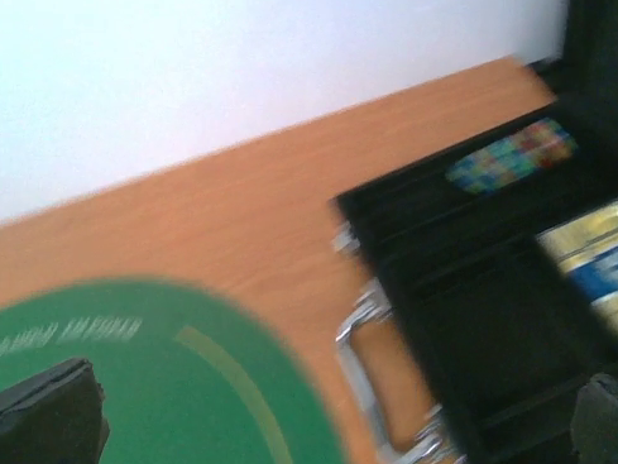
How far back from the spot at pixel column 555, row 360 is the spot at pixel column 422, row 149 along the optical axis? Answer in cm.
16.3
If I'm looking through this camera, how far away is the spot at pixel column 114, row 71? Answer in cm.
43.4
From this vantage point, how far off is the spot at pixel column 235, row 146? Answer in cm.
51.8
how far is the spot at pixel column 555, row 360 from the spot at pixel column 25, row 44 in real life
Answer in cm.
45.1
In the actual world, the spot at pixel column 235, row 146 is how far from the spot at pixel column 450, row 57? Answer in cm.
23.5
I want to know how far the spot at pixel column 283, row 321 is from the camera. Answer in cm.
37.0
